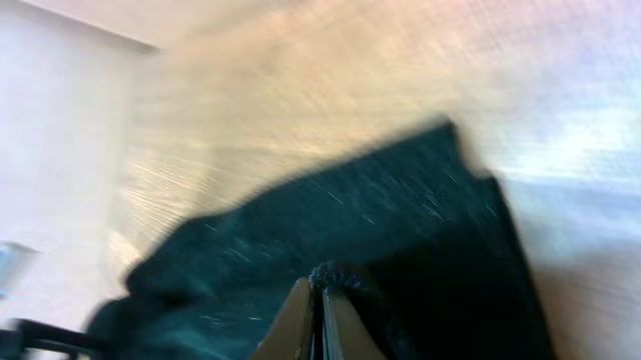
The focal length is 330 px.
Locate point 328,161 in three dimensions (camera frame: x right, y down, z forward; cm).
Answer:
(0.9, -1.5, 27.7)

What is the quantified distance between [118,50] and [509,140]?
0.778 meters

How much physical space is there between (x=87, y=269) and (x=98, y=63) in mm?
438

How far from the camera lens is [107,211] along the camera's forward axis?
27.77 inches

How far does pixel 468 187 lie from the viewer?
0.628 ft

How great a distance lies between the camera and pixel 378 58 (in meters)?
0.255

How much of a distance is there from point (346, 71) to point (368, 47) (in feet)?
0.087

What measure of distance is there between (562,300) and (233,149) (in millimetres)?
329

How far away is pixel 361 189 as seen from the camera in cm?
23.6

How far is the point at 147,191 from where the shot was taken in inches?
22.29

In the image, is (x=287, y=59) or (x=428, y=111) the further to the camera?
(x=287, y=59)

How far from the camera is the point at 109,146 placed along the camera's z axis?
696 mm

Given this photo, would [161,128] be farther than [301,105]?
Yes

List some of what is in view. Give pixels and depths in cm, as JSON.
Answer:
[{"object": "black knit", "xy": [402, 230], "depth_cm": 21.2}]

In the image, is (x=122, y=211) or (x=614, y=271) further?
(x=122, y=211)

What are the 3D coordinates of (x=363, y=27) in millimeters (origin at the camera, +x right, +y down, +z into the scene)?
(38, -127, 271)

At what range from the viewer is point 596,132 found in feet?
0.516

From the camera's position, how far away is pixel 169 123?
53.9cm
